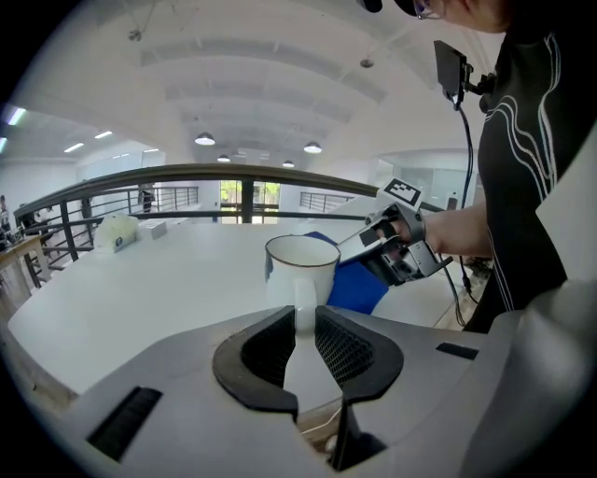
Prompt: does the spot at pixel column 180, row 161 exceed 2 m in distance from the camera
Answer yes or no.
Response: yes

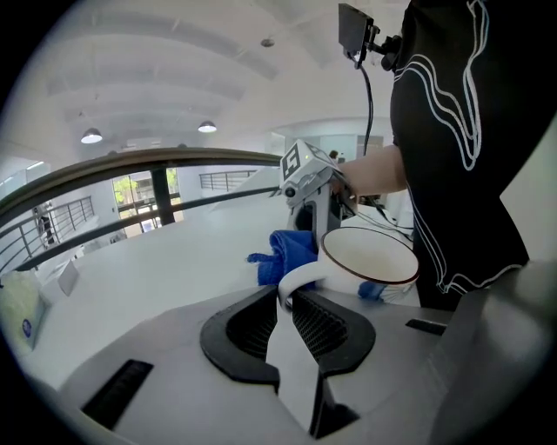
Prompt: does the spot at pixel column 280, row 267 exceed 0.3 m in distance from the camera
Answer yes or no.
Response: no

